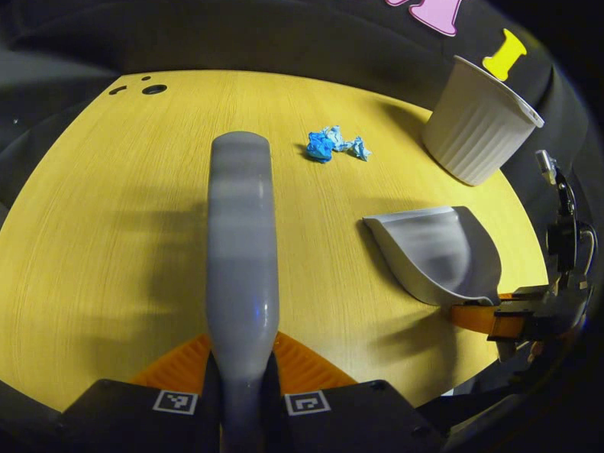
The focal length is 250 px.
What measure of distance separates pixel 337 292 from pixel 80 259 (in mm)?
268

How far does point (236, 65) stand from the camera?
1.515 feet

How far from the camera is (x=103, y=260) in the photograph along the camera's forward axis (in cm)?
17.9

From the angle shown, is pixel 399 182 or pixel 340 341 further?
pixel 399 182

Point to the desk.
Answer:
(98, 247)

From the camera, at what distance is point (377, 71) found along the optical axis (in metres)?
0.50

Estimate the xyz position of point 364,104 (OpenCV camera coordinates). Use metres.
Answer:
(0.177, -0.342, 0.537)

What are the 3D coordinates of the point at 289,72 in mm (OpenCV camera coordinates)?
(-7, -441, 511)

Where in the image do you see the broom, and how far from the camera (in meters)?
[242, 247], 0.106 meters

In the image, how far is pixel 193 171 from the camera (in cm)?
27.5

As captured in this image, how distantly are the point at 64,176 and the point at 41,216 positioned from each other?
0.256ft

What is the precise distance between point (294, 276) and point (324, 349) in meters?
0.09

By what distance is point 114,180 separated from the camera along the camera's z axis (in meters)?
0.23

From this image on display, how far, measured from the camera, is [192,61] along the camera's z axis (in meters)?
0.42

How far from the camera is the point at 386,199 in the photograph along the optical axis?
344 mm

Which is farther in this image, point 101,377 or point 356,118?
point 356,118

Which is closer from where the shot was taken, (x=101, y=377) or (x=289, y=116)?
(x=101, y=377)

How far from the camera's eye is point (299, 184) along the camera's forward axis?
1.024 feet

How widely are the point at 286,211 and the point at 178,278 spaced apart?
0.14 metres
